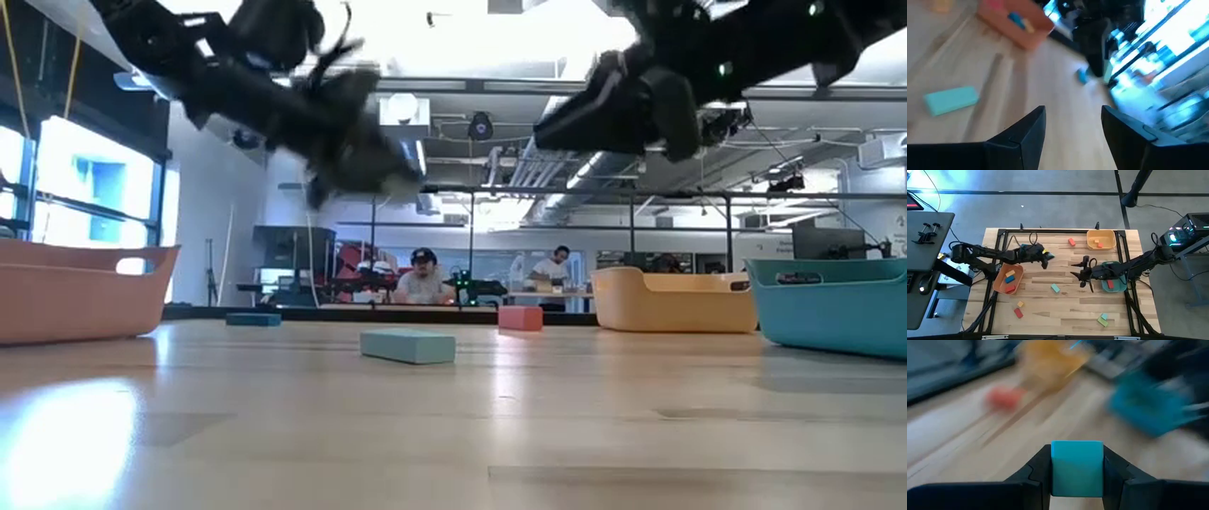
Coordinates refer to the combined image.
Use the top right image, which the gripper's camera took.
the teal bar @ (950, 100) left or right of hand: left
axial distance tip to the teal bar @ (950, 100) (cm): 10.0
